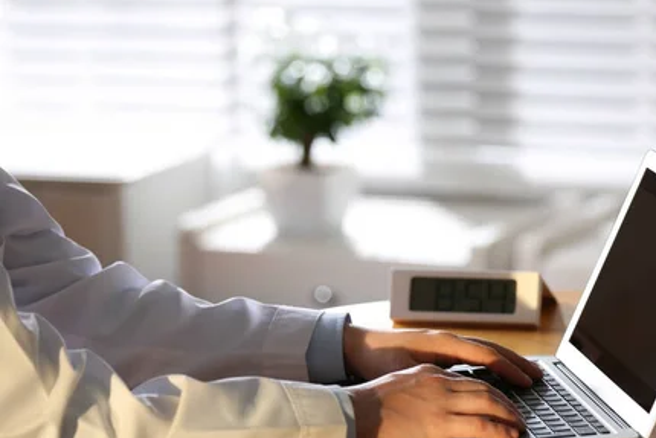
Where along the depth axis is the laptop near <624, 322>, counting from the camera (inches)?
83.0 inches

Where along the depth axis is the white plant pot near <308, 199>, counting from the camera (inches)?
150.8 inches

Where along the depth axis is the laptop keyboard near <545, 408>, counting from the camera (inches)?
81.5 inches

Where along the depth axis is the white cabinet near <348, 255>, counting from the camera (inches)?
145.7 inches

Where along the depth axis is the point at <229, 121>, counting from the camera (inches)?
175.5 inches

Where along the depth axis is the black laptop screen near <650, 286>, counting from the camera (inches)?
81.8 inches

